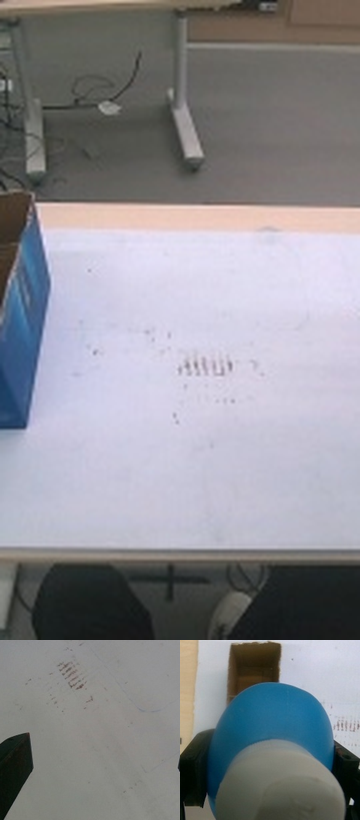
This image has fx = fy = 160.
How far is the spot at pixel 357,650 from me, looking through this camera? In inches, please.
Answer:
19.1 in
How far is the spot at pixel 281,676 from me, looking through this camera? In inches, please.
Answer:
18.8 in
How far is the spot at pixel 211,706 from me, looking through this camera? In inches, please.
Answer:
18.8 in
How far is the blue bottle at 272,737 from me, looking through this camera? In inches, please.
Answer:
2.7 in
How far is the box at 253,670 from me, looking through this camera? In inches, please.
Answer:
18.3 in
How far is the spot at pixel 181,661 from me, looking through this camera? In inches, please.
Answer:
18.3 in
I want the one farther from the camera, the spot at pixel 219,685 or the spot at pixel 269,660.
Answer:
the spot at pixel 219,685
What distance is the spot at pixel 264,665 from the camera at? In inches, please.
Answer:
17.6 in
